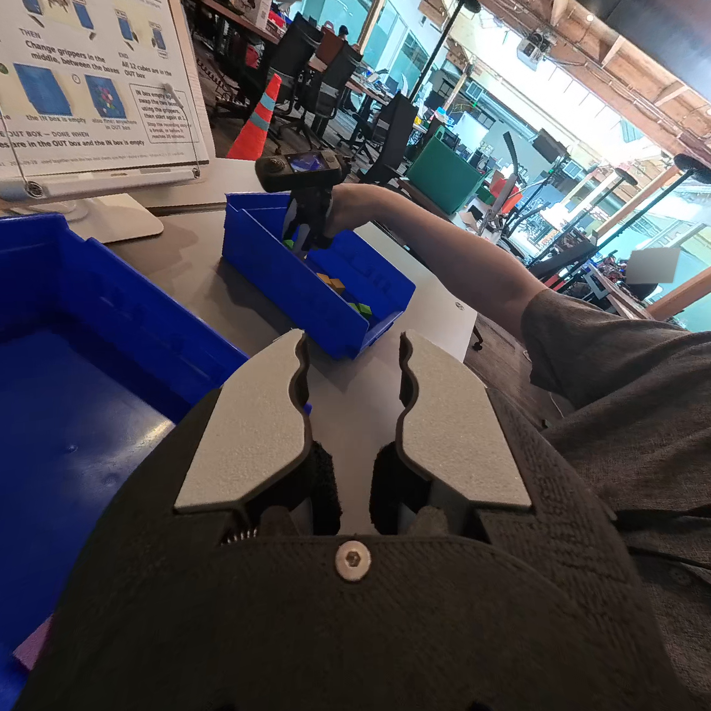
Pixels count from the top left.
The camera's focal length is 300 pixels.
Which is nearer to us in this shot, the point at [118, 457] or the point at [597, 259]?
point at [118, 457]
Which is nearer to us in this shot, the point at [344, 645] or the point at [628, 0]?
point at [344, 645]
Which is nearer to us in this shot, the point at [216, 360] or the point at [273, 243]?
point at [216, 360]
What depth would a depth sensor at the camera report for the point at [29, 135] in centimetres? Digits only.
25.5
